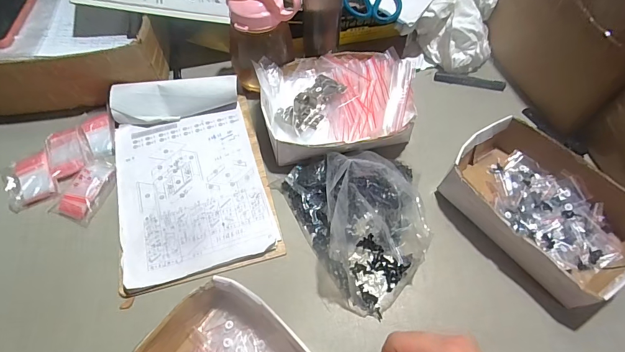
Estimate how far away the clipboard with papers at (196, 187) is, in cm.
54.9
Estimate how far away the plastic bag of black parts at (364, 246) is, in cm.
49.3
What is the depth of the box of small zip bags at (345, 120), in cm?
60.4
